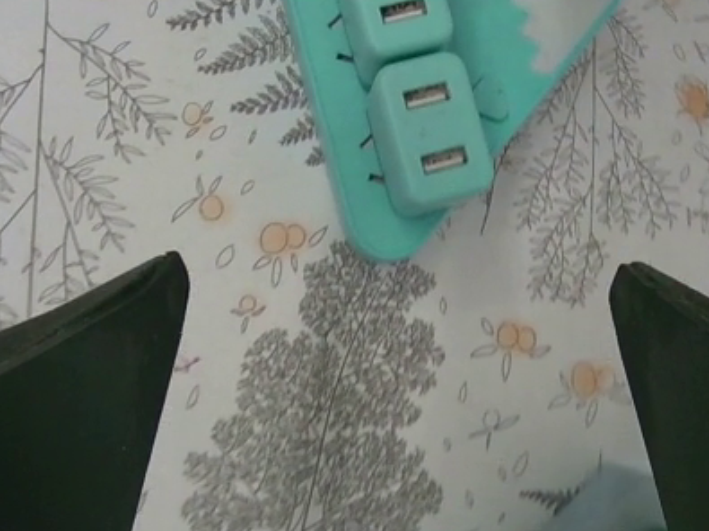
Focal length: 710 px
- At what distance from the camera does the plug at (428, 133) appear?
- 19.0 centimeters or so.
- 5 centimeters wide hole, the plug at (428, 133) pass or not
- yes
